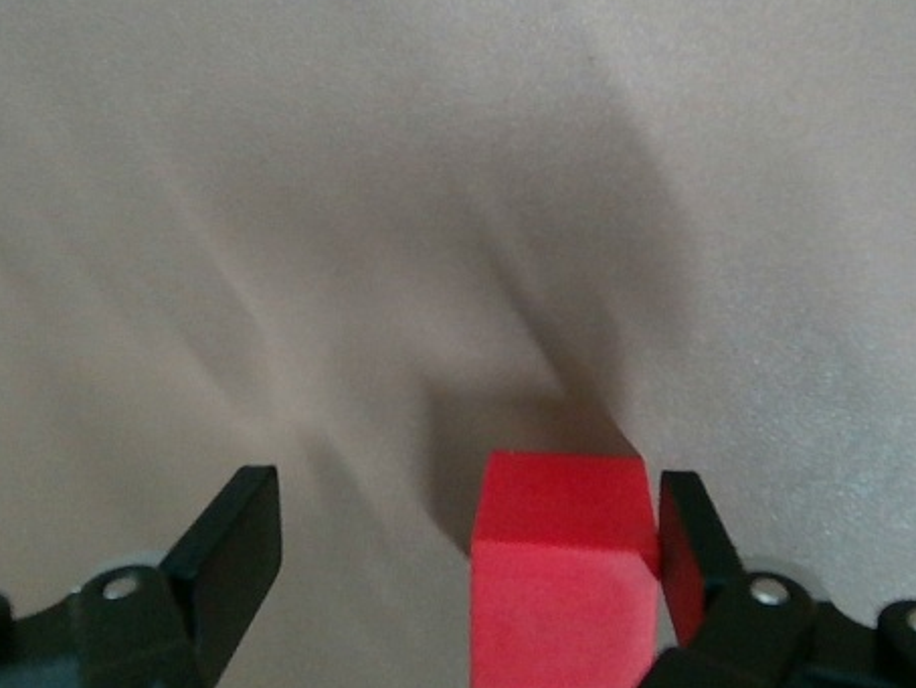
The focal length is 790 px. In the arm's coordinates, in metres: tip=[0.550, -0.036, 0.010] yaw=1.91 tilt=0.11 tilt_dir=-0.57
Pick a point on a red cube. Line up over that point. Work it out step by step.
Red cube: pixel (563, 541)
Going straight down, the gripper lands at: (478, 497)
Gap right in the image ≈ 0.021 m
Gap up in the image ≈ 0.014 m, after correcting for the viewing angle (in raw pixels, the point is below the landing spot)
Image right, in the arm's axes = (cos(yaw), sin(yaw)) = (cos(1.91), sin(1.91)) = (-0.333, 0.943)
Image up, in the arm's axes = (-sin(yaw), cos(yaw)) = (-0.943, -0.333)
Move = gap right × image right + gap up × image up = 0.021 × (-0.333, 0.943) + 0.014 × (-0.943, -0.333) = (-0.020, 0.015) m
Target = tip + move = (0.550, -0.036) + (-0.020, 0.015) = (0.530, -0.021) m
Length of the move = √((-0.020)² + 0.015²) = 0.025 m
Lined up to begin with (within 0.02 m)? 0.025 ≥ 0.02, so no
